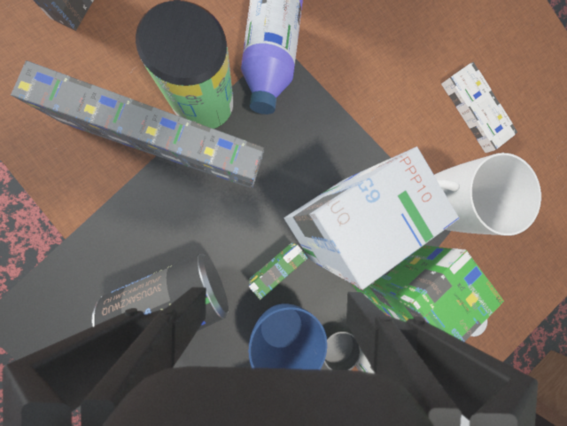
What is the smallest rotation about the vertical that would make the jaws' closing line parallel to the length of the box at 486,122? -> 53 deg
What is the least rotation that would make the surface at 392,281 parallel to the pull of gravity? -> 0 deg
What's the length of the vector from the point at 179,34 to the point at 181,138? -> 3 in
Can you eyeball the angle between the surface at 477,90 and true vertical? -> 90 deg
